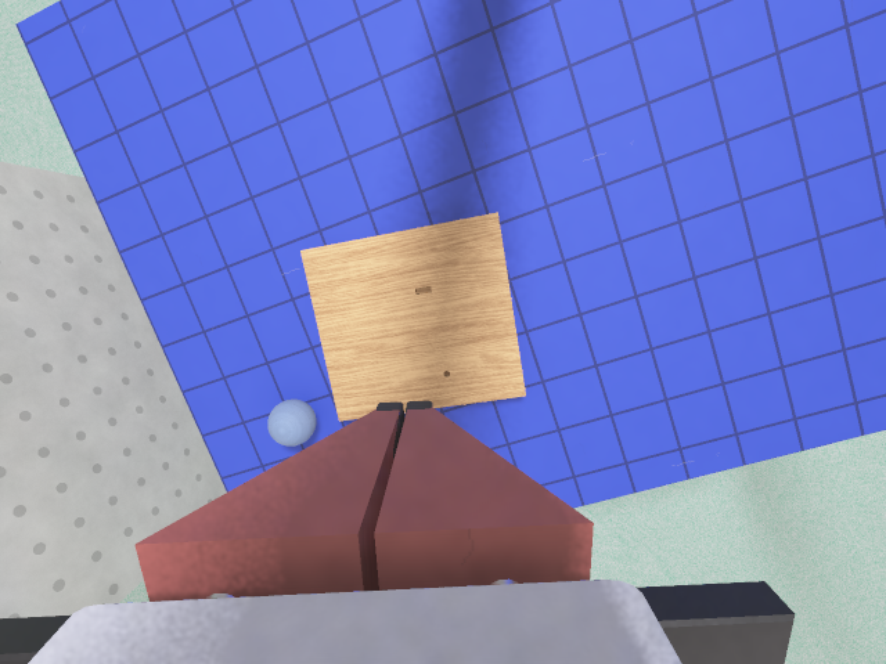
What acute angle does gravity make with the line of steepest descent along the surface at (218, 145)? ~90 deg
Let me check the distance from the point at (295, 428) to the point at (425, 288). ~16.9 centimetres
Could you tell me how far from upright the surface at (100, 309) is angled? ~0 deg
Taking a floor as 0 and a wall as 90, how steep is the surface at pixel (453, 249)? ~0 deg
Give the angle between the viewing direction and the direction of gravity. ~12 deg
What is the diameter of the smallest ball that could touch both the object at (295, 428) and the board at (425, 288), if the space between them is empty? ~2.1 centimetres
